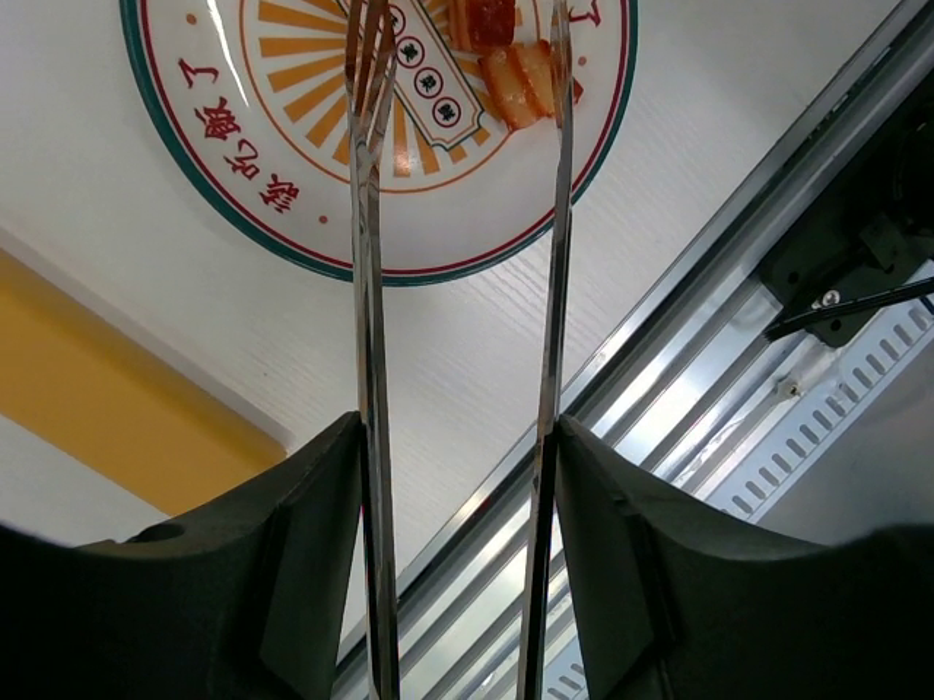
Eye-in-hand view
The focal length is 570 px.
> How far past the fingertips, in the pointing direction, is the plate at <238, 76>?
15.3 cm
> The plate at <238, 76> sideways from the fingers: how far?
left: 9.3 cm
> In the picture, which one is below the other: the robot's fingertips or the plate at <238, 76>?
the robot's fingertips
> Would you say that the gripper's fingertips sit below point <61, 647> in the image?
no
